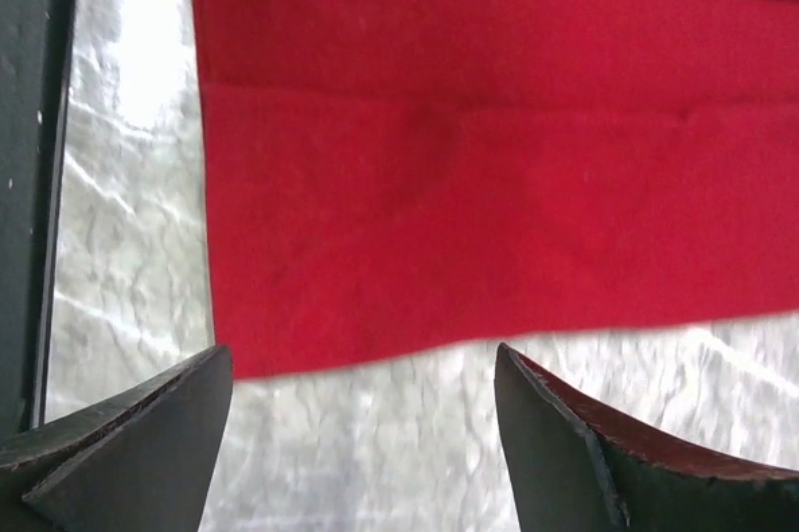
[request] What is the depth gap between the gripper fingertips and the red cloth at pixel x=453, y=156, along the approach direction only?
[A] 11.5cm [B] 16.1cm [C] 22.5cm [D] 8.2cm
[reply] A
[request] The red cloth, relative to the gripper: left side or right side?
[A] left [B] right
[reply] B
